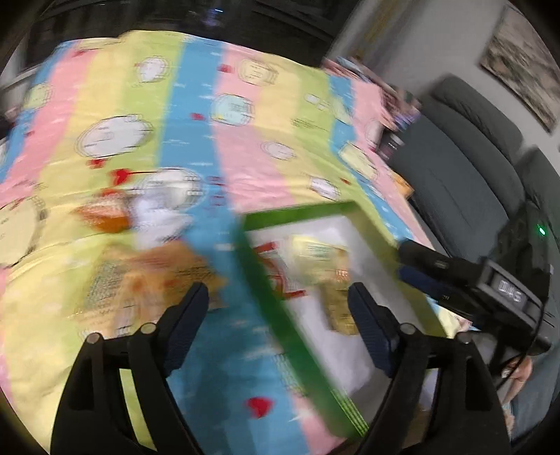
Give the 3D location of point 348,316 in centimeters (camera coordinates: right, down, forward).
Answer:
(8.1, 10.5, 23.4)

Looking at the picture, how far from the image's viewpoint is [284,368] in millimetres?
194

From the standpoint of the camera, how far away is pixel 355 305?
0.324 feet

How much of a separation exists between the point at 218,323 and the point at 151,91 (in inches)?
20.00

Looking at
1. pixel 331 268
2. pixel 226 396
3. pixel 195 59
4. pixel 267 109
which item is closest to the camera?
pixel 226 396

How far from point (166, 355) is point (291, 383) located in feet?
0.59

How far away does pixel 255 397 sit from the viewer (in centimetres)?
16.3

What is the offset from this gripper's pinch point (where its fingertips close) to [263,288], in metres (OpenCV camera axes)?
(-0.016, 0.024, 0.072)

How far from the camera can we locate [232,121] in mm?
491

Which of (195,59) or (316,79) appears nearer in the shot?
(195,59)

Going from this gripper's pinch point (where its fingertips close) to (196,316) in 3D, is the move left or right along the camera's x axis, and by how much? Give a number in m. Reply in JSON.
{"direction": "left", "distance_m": 0.039}

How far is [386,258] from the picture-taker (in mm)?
293

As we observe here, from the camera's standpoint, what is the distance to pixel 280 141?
51.1 cm

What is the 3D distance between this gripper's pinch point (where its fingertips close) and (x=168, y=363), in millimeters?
83

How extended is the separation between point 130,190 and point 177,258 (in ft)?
0.53

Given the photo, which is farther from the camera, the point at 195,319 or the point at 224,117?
the point at 224,117

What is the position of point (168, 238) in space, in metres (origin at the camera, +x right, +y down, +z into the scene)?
(-0.127, 0.011, 0.220)

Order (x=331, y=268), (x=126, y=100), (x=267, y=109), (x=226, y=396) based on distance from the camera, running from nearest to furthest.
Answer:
(x=226, y=396)
(x=331, y=268)
(x=126, y=100)
(x=267, y=109)

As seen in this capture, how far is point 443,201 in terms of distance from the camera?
24.18 inches

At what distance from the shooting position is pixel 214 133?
0.43m

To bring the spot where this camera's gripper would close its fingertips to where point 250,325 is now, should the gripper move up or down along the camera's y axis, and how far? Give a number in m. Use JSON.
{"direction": "down", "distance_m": 0.071}

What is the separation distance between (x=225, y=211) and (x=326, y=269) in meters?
0.17

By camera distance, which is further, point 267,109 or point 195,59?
point 267,109

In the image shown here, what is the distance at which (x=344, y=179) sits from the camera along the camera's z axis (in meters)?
0.53

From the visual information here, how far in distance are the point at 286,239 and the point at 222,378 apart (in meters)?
0.19

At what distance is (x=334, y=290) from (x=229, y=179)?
243mm

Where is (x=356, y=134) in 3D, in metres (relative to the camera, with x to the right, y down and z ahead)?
(0.263, -0.327, 0.664)
